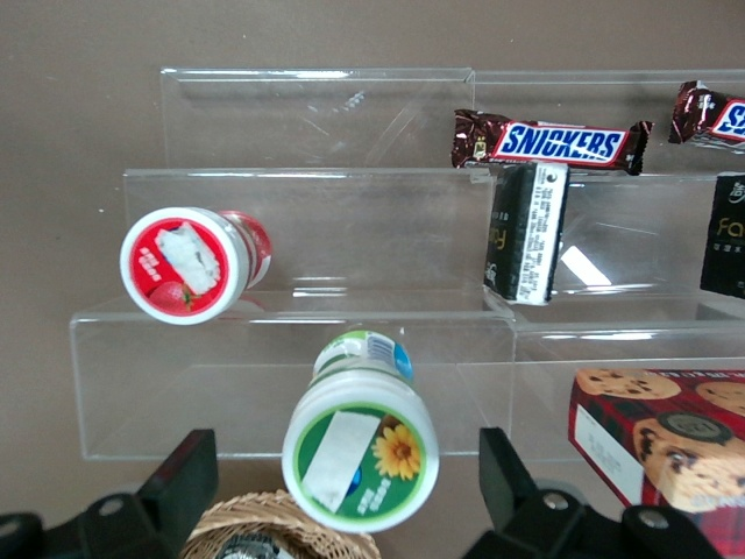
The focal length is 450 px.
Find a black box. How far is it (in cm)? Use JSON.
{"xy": [524, 233], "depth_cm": 23.5}
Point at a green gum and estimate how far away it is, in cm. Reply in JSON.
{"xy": [362, 437], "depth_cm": 15.2}
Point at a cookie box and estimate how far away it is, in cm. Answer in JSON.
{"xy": [664, 437], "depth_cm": 17.1}
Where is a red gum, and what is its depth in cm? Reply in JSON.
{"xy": [187, 266], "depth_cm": 20.3}
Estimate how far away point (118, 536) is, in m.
0.087
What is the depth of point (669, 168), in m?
0.366
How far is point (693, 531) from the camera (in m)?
0.086
